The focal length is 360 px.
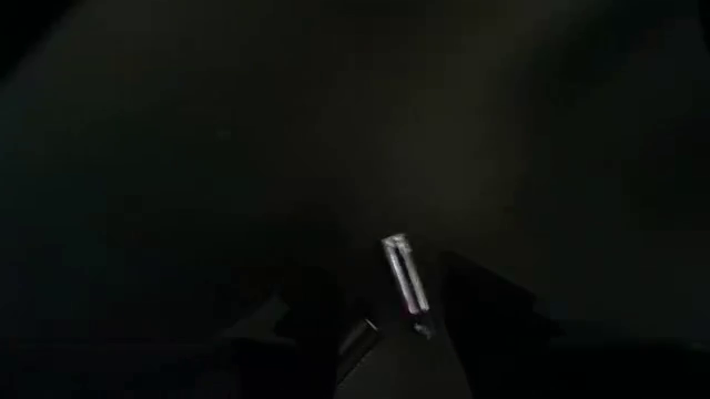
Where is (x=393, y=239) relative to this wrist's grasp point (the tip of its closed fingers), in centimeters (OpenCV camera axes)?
(0.5, -0.3, 4.8)

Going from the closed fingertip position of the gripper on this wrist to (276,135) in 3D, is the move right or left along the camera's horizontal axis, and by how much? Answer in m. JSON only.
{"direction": "left", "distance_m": 0.045}

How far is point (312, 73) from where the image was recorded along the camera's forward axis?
0.522 ft

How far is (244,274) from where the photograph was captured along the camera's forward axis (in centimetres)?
15.0

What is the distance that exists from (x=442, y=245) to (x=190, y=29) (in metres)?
0.14

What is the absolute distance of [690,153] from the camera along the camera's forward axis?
177 mm

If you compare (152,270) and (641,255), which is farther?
(641,255)

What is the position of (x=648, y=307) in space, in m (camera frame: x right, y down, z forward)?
(0.139, 0.050, 0.169)

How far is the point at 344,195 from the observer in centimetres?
15.7

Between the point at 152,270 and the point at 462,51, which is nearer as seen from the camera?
the point at 152,270

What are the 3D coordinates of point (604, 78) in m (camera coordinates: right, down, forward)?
(0.121, -0.061, 0.175)

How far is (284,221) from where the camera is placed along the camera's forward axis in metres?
0.15

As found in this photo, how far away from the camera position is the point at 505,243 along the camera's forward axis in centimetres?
16.4

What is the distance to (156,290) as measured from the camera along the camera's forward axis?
146 millimetres

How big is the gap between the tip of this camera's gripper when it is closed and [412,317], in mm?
58

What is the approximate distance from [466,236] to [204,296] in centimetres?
11.6

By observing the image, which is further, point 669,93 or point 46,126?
point 669,93

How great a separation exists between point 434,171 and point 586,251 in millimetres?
82

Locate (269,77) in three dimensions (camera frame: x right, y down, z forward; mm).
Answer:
(-39, -55, 157)

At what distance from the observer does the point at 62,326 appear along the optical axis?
0.464ft

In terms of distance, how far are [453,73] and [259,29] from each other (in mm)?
90

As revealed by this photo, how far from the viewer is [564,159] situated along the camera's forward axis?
17.0cm

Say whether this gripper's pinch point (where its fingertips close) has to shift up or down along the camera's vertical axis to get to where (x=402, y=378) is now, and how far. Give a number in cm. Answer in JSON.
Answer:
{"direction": "down", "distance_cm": 5.7}

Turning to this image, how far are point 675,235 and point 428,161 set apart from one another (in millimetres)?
128
